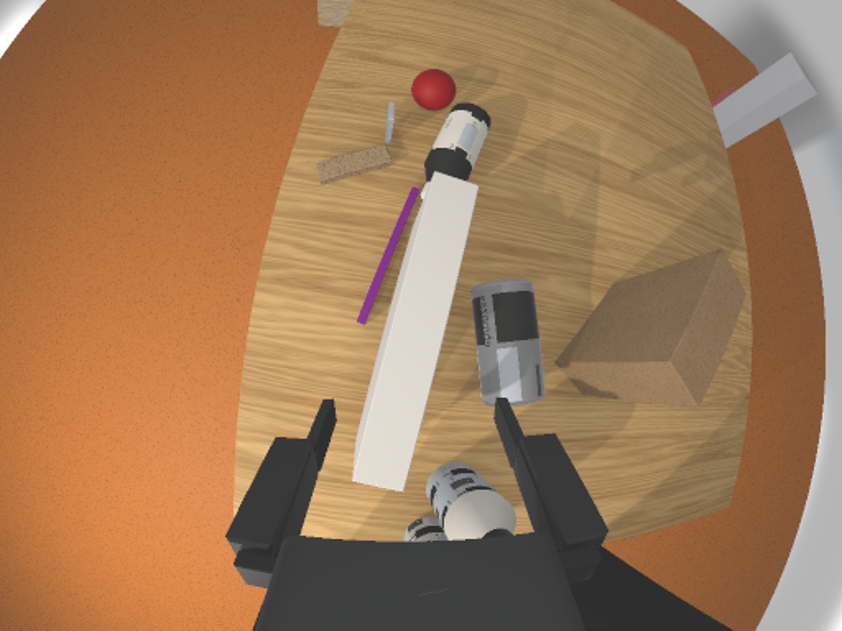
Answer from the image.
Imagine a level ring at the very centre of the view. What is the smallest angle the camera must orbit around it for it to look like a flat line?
79°

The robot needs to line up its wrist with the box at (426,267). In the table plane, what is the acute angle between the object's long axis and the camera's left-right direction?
76°

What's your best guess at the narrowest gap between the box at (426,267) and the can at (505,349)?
3.7 cm

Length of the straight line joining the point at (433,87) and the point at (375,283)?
24.6 cm

